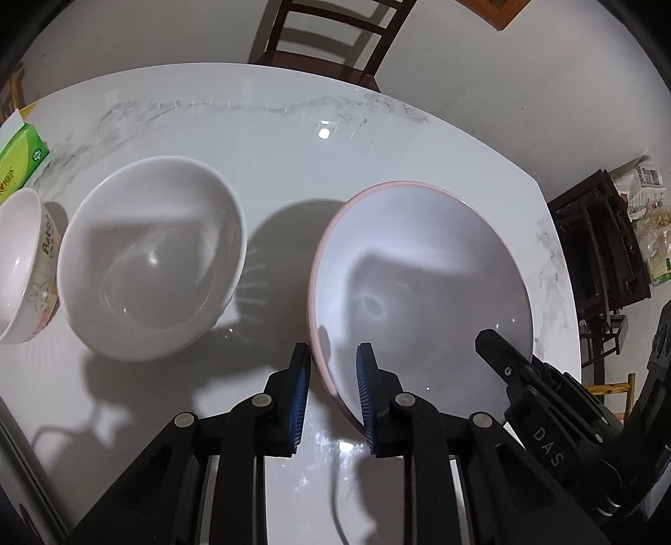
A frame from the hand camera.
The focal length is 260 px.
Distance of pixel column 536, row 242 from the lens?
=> Depth: 33 cm.
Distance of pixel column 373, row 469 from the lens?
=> Depth: 16 cm.
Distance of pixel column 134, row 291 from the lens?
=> Depth: 14 cm.
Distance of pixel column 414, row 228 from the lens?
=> Depth: 16 cm.
